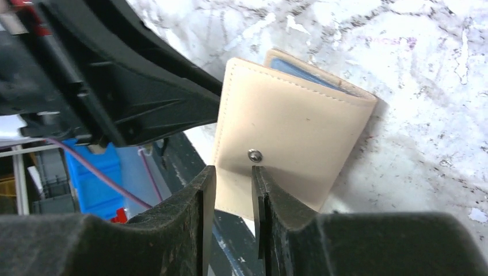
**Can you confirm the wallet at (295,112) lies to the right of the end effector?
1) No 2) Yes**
2) Yes

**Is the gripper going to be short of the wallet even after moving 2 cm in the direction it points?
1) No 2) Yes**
1) No

